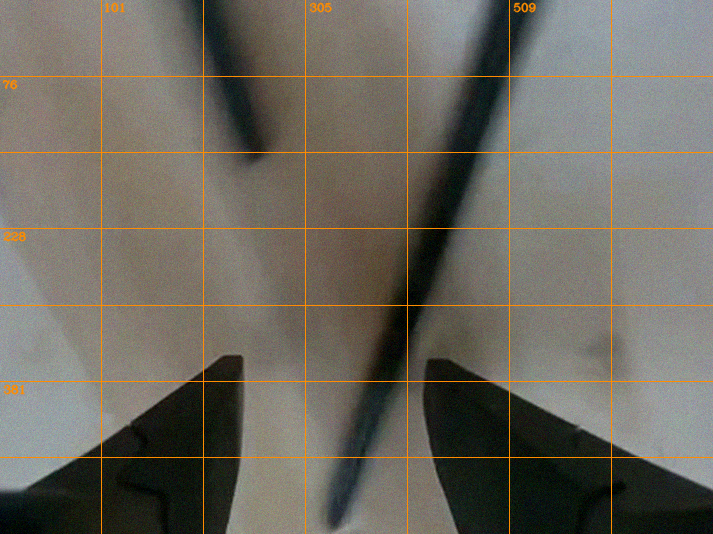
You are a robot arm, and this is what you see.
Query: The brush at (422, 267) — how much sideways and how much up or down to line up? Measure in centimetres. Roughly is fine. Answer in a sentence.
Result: To aim the arm at the brush at (422, 267), jog it 2 cm right and 2 cm up.
